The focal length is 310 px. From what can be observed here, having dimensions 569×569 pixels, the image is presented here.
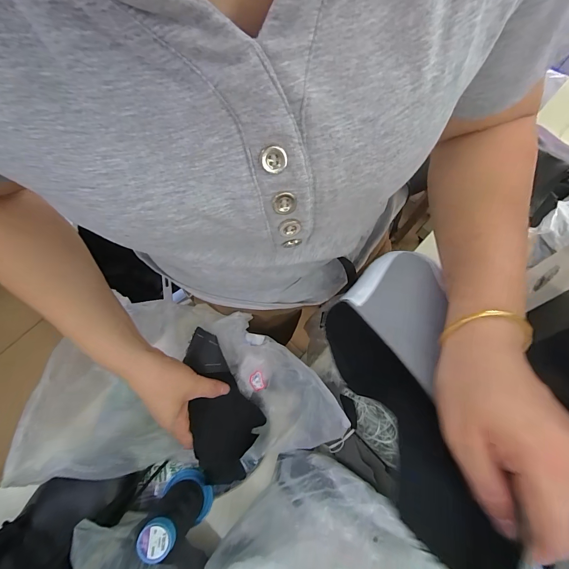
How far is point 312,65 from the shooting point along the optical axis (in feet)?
0.418

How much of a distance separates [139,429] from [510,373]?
1.271 ft

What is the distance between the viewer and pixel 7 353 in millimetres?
1184

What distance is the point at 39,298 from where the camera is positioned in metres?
0.280

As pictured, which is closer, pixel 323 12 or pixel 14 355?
pixel 323 12

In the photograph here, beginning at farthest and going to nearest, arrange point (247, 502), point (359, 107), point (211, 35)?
point (247, 502)
point (359, 107)
point (211, 35)

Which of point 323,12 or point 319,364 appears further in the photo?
point 319,364

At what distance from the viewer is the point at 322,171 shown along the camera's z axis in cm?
14.9

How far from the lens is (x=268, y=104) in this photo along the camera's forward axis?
129 millimetres

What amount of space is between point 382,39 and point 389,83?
0.053 feet

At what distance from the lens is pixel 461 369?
0.679 feet

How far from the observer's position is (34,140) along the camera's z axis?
0.130 m

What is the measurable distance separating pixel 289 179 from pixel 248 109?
0.111 feet

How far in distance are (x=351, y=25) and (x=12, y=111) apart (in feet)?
0.455

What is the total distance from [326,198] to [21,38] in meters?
0.134

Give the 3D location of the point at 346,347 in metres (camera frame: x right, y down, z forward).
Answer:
(0.057, 0.058, 0.286)

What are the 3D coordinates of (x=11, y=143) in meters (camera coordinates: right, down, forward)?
(-0.118, -0.061, 0.135)

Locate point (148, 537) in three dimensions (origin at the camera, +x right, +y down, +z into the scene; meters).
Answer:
(-0.122, 0.225, 0.278)

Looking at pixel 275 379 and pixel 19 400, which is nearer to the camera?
pixel 275 379

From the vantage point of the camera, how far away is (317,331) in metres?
0.503

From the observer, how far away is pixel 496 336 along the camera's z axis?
0.697 ft

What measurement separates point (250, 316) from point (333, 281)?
11.6 centimetres

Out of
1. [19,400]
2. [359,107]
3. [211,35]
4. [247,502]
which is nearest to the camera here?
[211,35]
